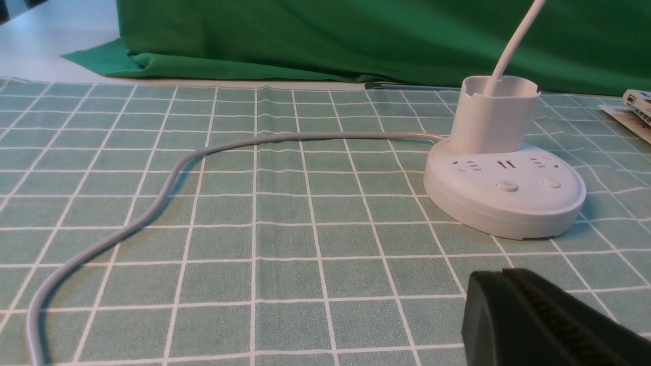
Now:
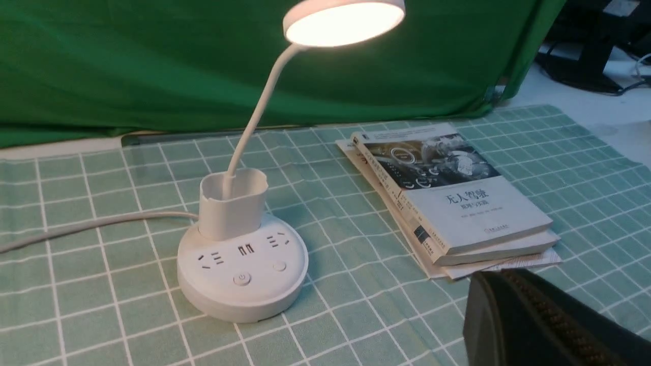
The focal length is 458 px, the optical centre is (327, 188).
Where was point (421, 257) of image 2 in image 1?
out of view
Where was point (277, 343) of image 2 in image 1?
[550, 266]
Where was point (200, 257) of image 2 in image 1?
[454, 162]
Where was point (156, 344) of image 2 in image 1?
[405, 235]
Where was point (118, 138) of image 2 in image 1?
[362, 84]
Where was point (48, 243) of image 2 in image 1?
[300, 143]
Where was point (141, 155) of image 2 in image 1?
[384, 96]
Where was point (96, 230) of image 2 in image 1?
[343, 140]
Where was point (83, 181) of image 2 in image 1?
[332, 107]
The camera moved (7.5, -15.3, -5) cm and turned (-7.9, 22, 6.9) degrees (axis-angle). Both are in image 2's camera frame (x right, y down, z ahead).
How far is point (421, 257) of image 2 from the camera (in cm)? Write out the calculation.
Same point in image 1: out of view, so can't triangulate
Depth ≈ 55.6 cm
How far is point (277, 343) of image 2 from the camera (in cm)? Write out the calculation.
Same point in image 1: (550, 266)
Lens distortion: small
With the camera's turn undone = (550, 266) rotated by (7.9, -22, -6.9) degrees = (361, 183)
Parallax in y = 183 - 343 = -160 px
Pixels from centre = 183 - 188 = -5 px
Depth = (focal length · move down - pixels from centre · move ahead) / parallax = (458 · (-15.3) - (-5) · (-5)) / (-160) = (-7007.4 - 25) / (-160) = -7032.4 / (-160) = 44.0 cm
